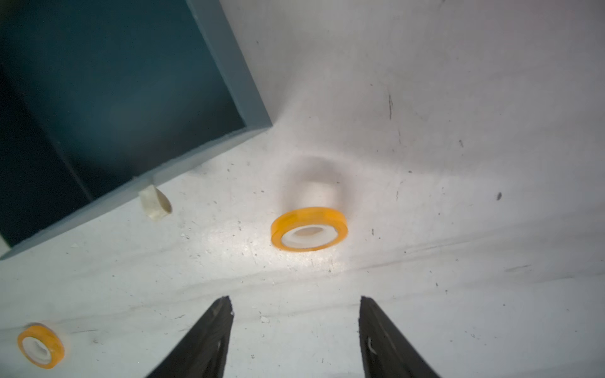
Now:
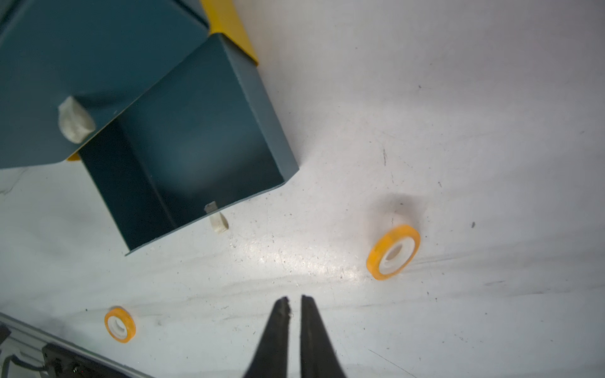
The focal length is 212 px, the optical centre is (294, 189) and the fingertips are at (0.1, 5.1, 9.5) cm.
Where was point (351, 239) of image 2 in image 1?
[343, 221]
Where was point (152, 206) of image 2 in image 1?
[62, 185]
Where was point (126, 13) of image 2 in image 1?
out of view
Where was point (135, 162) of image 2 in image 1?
[30, 120]
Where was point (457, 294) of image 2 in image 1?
[471, 283]
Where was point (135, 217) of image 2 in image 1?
[37, 202]
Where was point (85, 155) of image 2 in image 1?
out of view
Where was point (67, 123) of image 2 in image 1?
out of view
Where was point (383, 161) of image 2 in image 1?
[389, 112]
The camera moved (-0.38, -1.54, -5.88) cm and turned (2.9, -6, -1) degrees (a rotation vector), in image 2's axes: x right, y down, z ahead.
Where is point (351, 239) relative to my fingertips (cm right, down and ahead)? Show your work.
In image 1: (343, 221)
Lens distortion: small
Without the rotation = (343, 221) rotated by (-2.9, 6, 1) degrees = (367, 234)
Disparity in x = 367 - 351 = 16 px
Pixels from centre = 367 - 294 = 73 px
Depth = (focal length * move right - pixels from centre * move ahead) / disparity = (212 * (-0.38) - 73 * (-5.88)) / 16 = (-80.56 - (-429.24)) / 16 = 348.68 / 16 = 21.8 cm
Right of the camera ~ 5.8 cm
Down from the camera ~ 4.8 cm
Offset = (right, down, depth) - fingertips = (5.8, 4.8, 21.8) - (0.1, 5.1, 9.5) = (5.7, -0.3, 12.3) cm
Between the fingers? no
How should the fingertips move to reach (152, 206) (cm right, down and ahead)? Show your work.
In image 1: (62, 185)
Lens distortion: small
Without the rotation = (62, 185) rotated by (-2.9, 6, 1) degrees = (106, 192)
Disparity in x = 106 - 152 = -46 px
Pixels from centre = 106 - 294 = -188 px
Depth = (focal length * move right - pixels from centre * move ahead) / disparity = (212 * (-0.38) - (-188) * (-5.88)) / (-46) = (-80.56 - 1105.44) / (-46) = -1186 / (-46) = 25.8 cm
Right of the camera = (x - centre x) * depth / focal length = (152 - 294) * 25.8 / 212 = -17.3 cm
Down from the camera = (y - centre y) * depth / focal length = (206 - 189) * 25.8 / 212 = 2.1 cm
Offset = (right, down, depth) - fingertips = (-17.3, 2.1, 25.8) - (0.1, 5.1, 9.5) = (-17.4, -3.0, 16.3) cm
Between the fingers? no
